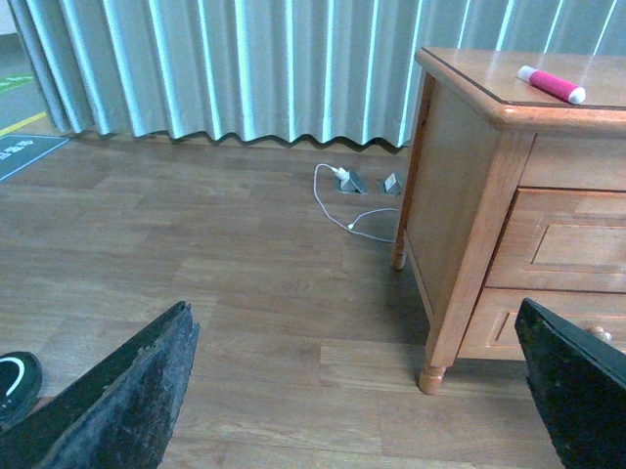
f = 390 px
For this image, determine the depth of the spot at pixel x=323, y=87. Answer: 1.55 metres
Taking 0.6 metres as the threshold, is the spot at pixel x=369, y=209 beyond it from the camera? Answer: Yes
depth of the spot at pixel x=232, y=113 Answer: 1.65 metres
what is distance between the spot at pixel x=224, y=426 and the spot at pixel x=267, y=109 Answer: 1.33 metres
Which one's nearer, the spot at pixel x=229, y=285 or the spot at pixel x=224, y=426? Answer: The spot at pixel x=224, y=426
